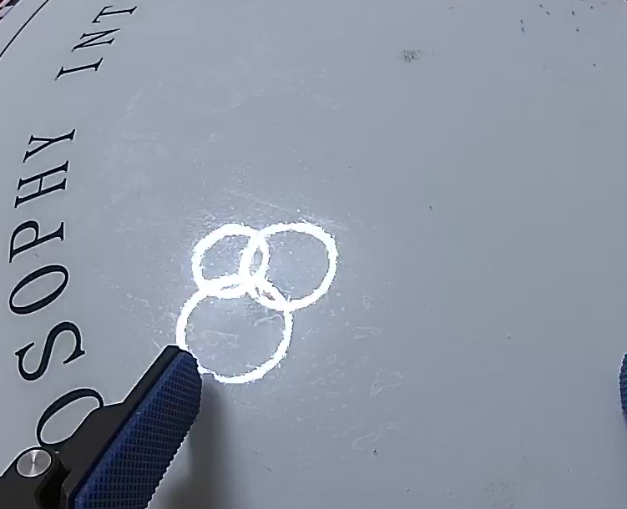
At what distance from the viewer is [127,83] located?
0.625ft

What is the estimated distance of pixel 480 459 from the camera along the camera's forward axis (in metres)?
0.10

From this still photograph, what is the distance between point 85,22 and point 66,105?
0.07 meters

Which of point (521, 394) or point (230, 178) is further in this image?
point (230, 178)

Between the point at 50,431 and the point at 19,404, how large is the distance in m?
0.01

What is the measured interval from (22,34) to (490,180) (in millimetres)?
258

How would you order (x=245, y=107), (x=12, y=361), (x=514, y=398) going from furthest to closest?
(x=245, y=107) → (x=12, y=361) → (x=514, y=398)

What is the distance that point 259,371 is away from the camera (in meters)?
0.12

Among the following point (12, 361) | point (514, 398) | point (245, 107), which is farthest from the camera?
point (245, 107)

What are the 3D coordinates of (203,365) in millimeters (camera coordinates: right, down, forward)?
(-28, 27, 125)

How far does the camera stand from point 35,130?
0.19 meters

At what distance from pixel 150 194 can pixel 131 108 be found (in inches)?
1.82

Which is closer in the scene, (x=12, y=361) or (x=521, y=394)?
(x=521, y=394)

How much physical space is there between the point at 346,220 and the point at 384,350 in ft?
0.13

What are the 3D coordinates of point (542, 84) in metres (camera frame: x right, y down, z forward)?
(0.077, -0.058, 0.157)

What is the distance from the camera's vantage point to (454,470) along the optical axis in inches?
4.01

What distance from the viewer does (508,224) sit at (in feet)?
0.43

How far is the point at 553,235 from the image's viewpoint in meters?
0.13

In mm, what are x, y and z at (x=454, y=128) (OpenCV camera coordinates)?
(43, -39, 151)

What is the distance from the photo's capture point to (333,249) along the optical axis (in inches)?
5.35

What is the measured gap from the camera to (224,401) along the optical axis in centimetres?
11.9

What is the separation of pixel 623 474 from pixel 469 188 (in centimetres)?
8.7

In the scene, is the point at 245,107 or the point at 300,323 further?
the point at 245,107
